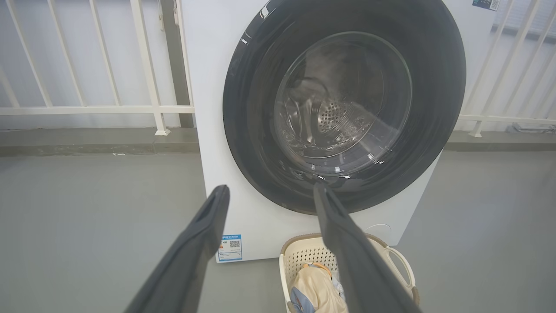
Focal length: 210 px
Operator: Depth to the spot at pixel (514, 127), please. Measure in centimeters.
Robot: ~144.1 cm
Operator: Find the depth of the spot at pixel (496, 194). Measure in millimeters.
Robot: ~970 mm
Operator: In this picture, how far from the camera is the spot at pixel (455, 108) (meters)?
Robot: ~0.413 m
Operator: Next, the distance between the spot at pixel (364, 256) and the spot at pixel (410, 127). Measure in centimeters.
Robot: ~47.2 cm
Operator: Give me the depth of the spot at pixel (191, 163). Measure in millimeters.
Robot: ~1111 mm
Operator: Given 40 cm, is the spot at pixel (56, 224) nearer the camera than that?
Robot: no
